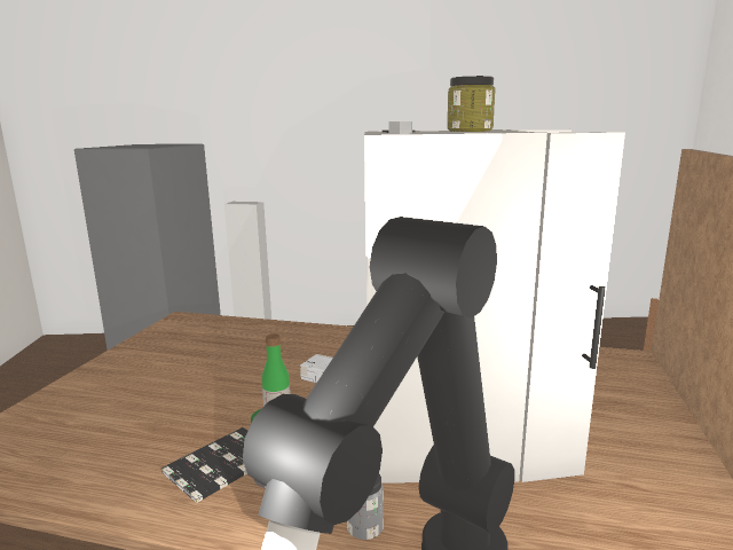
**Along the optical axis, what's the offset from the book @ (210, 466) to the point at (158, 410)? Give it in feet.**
0.7 feet

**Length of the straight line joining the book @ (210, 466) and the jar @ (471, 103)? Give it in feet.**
2.8 feet

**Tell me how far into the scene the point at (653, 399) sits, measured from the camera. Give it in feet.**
4.3 feet

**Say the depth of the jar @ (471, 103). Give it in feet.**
3.1 feet

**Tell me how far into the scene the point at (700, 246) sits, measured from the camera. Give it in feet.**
4.1 feet

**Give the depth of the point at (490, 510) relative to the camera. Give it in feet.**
2.5 feet

